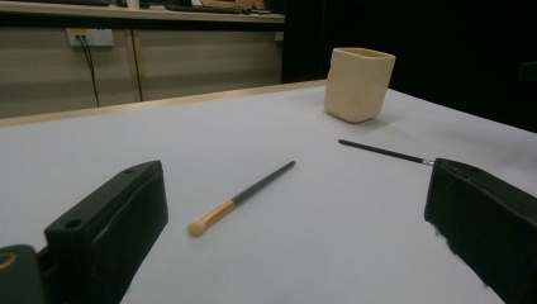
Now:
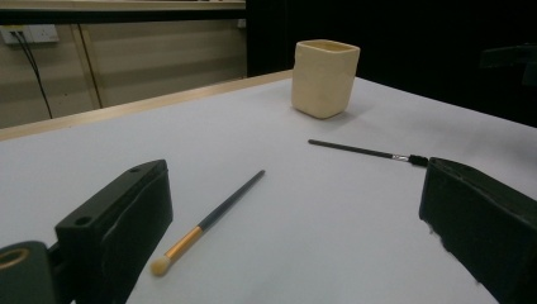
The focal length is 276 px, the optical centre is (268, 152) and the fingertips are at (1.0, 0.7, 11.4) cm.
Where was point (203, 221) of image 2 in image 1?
[237, 196]
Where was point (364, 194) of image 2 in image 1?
[390, 192]
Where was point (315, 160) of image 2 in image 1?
[344, 158]
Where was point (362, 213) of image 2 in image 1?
[387, 208]
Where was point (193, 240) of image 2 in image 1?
[227, 212]
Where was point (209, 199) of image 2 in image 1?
[241, 180]
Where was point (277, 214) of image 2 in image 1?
[304, 200]
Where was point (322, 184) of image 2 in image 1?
[349, 179]
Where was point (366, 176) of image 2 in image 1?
[394, 176]
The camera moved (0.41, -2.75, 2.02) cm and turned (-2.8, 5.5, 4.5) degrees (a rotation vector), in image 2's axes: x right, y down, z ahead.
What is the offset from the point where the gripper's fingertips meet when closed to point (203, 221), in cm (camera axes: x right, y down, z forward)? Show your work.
Match in image 1: (237, 196)
Lens distortion: small
Corrected for the turn = (237, 196) rotated by (2.8, -5.5, -4.5) degrees = (213, 186)
Parallax in y = 186 - 221 = -35 px
Pixels from centre = 186 - 152 = 34 px
Depth = (focal length * move down - pixels from centre * move ahead) / parallax = (276 * (-2.75) - 34 * 2.02) / (-35) = (-759 - 68.68) / (-35) = -827.68 / (-35) = 23.6 cm
Right of the camera = (x - centre x) * depth / focal length = (203 - 268) * 23.6 / 276 = -5.6 cm
Down from the camera = (y - centre y) * depth / focal length = (221 - 152) * 23.6 / 276 = 5.9 cm
From the fingertips = (right, down, depth) - fingertips = (-5.6, 5.9, 23.6) - (1.0, 0.7, 11.4) = (-6.6, 5.2, 12.2) cm
Between the fingers? no
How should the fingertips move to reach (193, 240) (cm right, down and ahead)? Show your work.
Match in image 1: (227, 212)
Lens distortion: small
Corrected for the turn = (227, 212) rotated by (2.8, -5.5, -4.5) degrees = (204, 203)
Parallax in y = 203 - 240 = -37 px
Pixels from centre = 203 - 152 = 51 px
Depth = (focal length * move down - pixels from centre * move ahead) / parallax = (276 * (-2.75) - 51 * 2.02) / (-37) = (-759 - 103.02) / (-37) = -862.02 / (-37) = 23.3 cm
Right of the camera = (x - centre x) * depth / focal length = (193 - 268) * 23.3 / 276 = -6.3 cm
Down from the camera = (y - centre y) * depth / focal length = (240 - 152) * 23.3 / 276 = 7.4 cm
From the fingertips = (right, down, depth) - fingertips = (-6.3, 7.4, 23.3) - (1.0, 0.7, 11.4) = (-7.3, 6.7, 11.9) cm
Between the fingers? no
